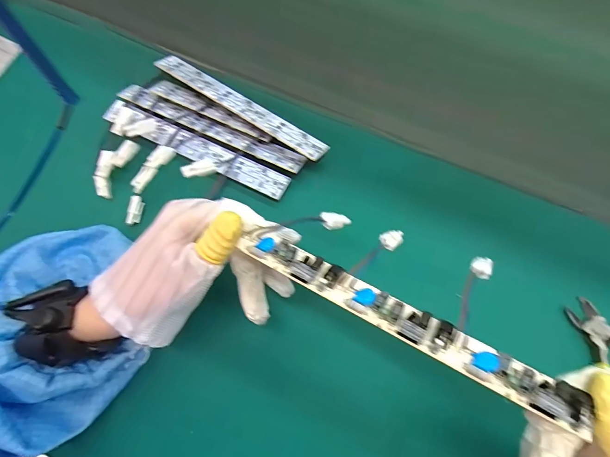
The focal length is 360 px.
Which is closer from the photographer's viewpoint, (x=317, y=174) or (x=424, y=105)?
(x=317, y=174)

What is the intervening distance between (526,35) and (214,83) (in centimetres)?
43.4

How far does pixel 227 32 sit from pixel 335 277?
32.3 cm

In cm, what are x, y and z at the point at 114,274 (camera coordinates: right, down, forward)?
(-12.1, 2.9, 22.6)

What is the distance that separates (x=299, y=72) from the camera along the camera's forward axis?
18.62 inches

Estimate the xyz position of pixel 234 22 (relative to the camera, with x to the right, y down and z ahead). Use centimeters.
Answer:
(-7.7, -22.8, 39.3)

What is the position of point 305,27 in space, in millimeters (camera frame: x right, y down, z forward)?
(1, -261, 462)

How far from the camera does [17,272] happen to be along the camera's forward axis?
24.3 cm

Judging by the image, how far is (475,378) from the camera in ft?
0.55

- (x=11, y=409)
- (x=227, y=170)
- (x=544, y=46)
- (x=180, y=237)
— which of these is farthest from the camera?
(x=544, y=46)

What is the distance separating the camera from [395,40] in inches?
20.05

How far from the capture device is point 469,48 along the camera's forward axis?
51.2 cm

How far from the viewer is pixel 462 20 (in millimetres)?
510

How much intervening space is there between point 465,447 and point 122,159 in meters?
0.39

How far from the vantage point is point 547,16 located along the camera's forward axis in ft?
1.57

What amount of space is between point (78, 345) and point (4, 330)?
0.04 metres

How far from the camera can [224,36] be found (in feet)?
1.27

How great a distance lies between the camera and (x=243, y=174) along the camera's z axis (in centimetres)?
33.4

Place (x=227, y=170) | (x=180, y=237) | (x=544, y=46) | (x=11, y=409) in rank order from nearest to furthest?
1. (x=180, y=237)
2. (x=11, y=409)
3. (x=227, y=170)
4. (x=544, y=46)

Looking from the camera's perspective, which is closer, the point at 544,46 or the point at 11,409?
the point at 11,409

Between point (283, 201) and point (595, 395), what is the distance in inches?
10.16

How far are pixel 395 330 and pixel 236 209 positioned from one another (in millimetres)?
121
